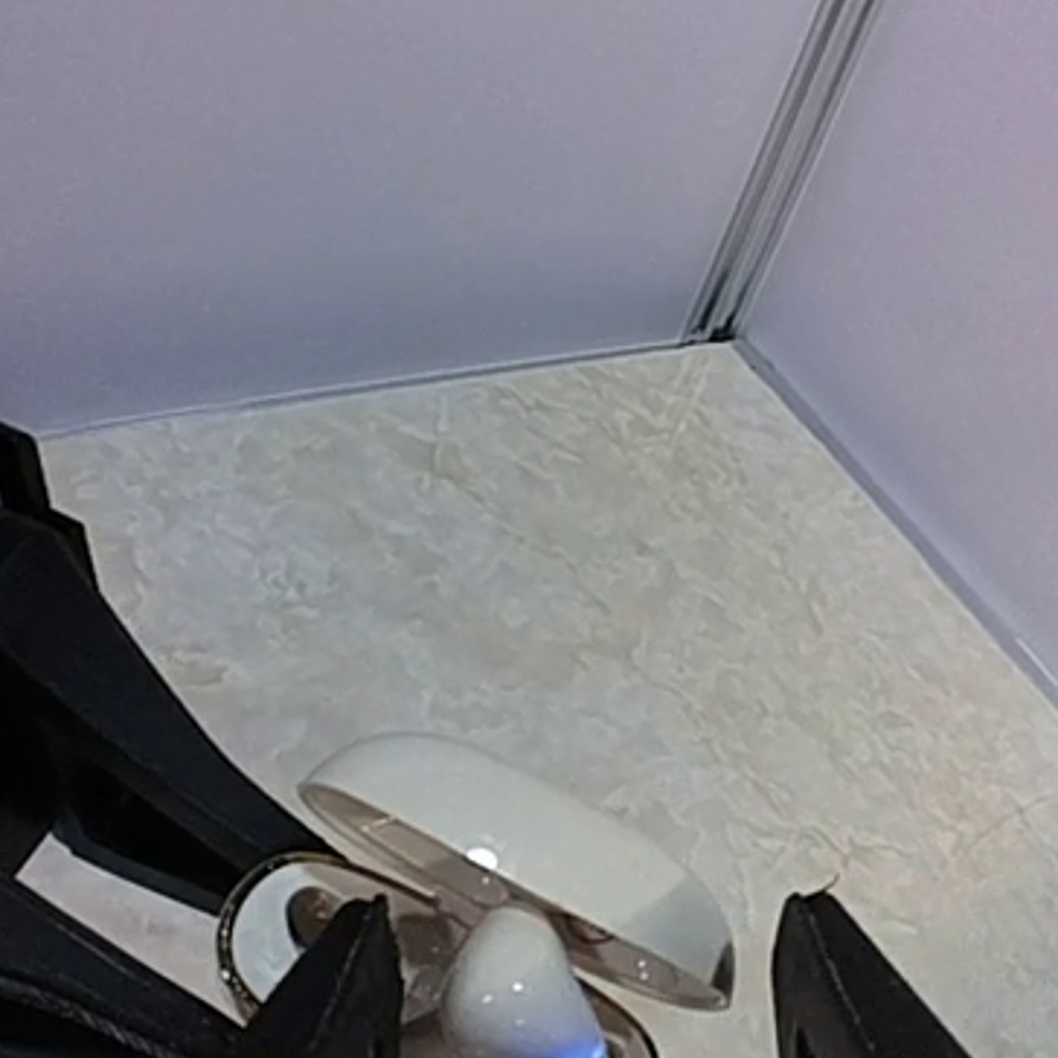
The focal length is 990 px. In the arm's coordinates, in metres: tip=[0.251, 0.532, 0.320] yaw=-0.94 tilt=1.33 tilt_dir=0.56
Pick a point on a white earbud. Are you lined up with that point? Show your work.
White earbud: at (515, 1004)
Where the gripper would land if lowered straight down: (585, 945)
Error right in the picture ≈ -0.008 m
Error up in the picture ≈ -0.009 m
Picture right, in the arm's axes = (cos(yaw), sin(yaw)) = (cos(-0.94), sin(-0.94)) = (0.590, -0.808)
Picture up, in the arm's axes = (-sin(yaw), cos(yaw)) = (0.808, 0.590)
Move = error right * picture right + error up * picture up = -0.008 * (0.590, -0.808) + (-0.009) * (0.808, 0.590) = (-0.012, 0.001) m
New position = tip + move = (0.251, 0.532) + (-0.012, 0.001) = (0.239, 0.533) m
Length of the move = sqrt((-0.012)^2 + 0.001^2) = 0.012 m
Lined up (within 0.02 m)? 0.012 < 0.02, so yes
